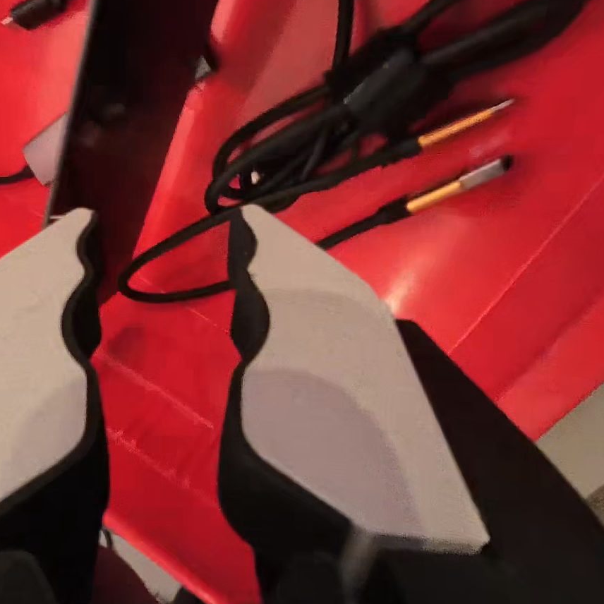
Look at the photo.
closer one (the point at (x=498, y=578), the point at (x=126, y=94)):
The point at (x=498, y=578)
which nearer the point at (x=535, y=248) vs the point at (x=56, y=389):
The point at (x=56, y=389)
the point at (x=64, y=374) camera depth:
7.7 cm
